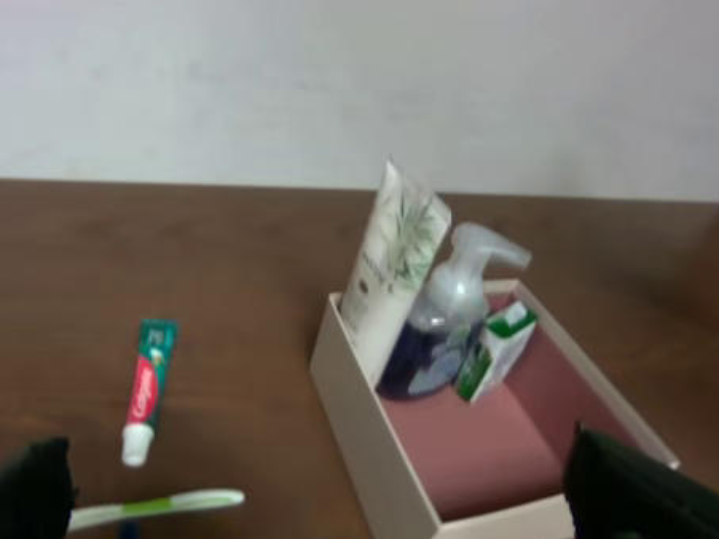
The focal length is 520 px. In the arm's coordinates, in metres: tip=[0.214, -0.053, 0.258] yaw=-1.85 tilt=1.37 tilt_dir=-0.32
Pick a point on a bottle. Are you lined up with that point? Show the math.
Bottle: at (448, 314)
Where the gripper would land if it went straight down: below the picture
Gap right in the picture ≈ 0.140 m
Gap up in the picture ≈ 0.243 m
Picture right, in the arm's axes = (cos(yaw), sin(yaw)) = (cos(-1.85), sin(-1.85)) = (-0.276, -0.961)
Picture up, in the arm's axes = (-sin(yaw), cos(yaw)) = (0.961, -0.276)
Move = gap right * picture right + gap up * picture up = 0.140 * (-0.276, -0.961) + 0.243 * (0.961, -0.276) = (0.195, -0.202) m
New position = tip + move = (0.214, -0.053) + (0.195, -0.202) = (0.409, -0.255) m
Length of the move = sqrt(0.195^2 + (-0.202)^2) = 0.281 m
Lined up (within 0.02 m)? 0.281 >= 0.02, so no
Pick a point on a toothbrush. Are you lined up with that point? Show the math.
Toothbrush: at (203, 499)
Where the gripper would land if it went straight down: below the picture
Gap right in the picture ≈ -0.020 m
Gap up in the picture ≈ 0.129 m
Picture right, in the arm's axes = (cos(yaw), sin(yaw)) = (cos(-1.85), sin(-1.85)) = (-0.276, -0.961)
Picture up, in the arm's axes = (-sin(yaw), cos(yaw)) = (0.961, -0.276)
Move = gap right * picture right + gap up * picture up = -0.020 * (-0.276, -0.961) + 0.129 * (0.961, -0.276) = (0.129, -0.016) m
New position = tip + move = (0.214, -0.053) + (0.129, -0.016) = (0.343, -0.069) m
Length of the move = sqrt(0.129^2 + (-0.016)^2) = 0.130 m
Lined up (within 0.02 m)? 0.130 >= 0.02, so no
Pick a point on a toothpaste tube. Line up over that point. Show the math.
Toothpaste tube: at (157, 337)
Where the gripper would land if it went straight down: below the picture
Gap right in the picture ≈ -0.084 m
Gap up in the picture ≈ 0.268 m
Picture right, in the arm's axes = (cos(yaw), sin(yaw)) = (cos(-1.85), sin(-1.85)) = (-0.276, -0.961)
Picture up, in the arm's axes = (-sin(yaw), cos(yaw)) = (0.961, -0.276)
Move = gap right * picture right + gap up * picture up = -0.084 * (-0.276, -0.961) + 0.268 * (0.961, -0.276) = (0.281, 0.007) m
New position = tip + move = (0.214, -0.053) + (0.281, 0.007) = (0.495, -0.046) m
Length of the move = sqrt(0.281^2 + 0.007^2) = 0.281 m
Lined up before the move (within 0.02 m)? 0.281 >= 0.02, so no
